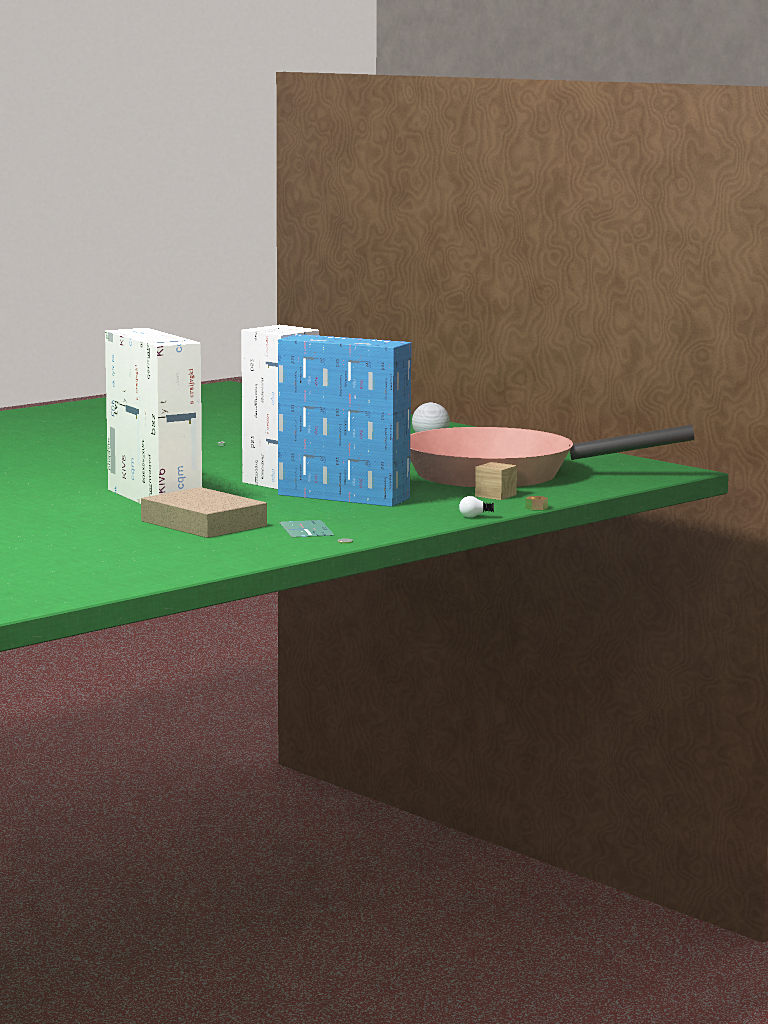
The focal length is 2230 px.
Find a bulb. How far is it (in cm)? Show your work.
Location: (474, 507)
Endpoints: (459, 507), (493, 507)
Size in the image = 493 - 459 = 34 px
Actual size: about 4.4 cm
Distance from the camera = focal length * actual size / size in the image = 2230 * 4.4 / 34 = 288.6 cm
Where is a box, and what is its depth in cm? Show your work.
Location: (152, 413)
Endpoints: (152, 329), (154, 494)
Size in the image = sqrt((154 - 152)^2 + (494 - 329)^2) = 165 px
Actual size: about 22.1 cm
Distance from the camera = focal length * actual size / size in the image = 2230 * 22.1 / 165 = 298.7 cm
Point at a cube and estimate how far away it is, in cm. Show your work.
Location: (496, 480)
Endpoints: (475, 481), (516, 481)
Size in the image = 516 - 475 = 41 px
Actual size: about 5.5 cm
Distance from the camera = focal length * actual size / size in the image = 2230 * 5.5 / 41 = 299.1 cm
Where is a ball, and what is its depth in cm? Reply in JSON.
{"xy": [430, 417], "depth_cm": 333.0}
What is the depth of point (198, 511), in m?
2.716
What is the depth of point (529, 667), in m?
3.637
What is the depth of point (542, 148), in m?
3.456
